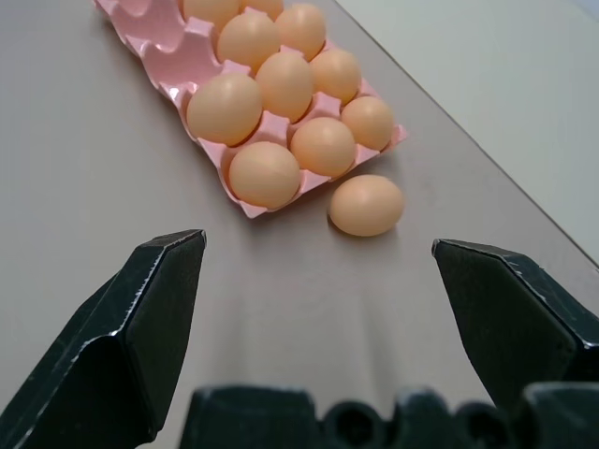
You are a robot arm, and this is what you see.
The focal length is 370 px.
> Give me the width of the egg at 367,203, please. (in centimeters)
Approx. 4.3 centimeters
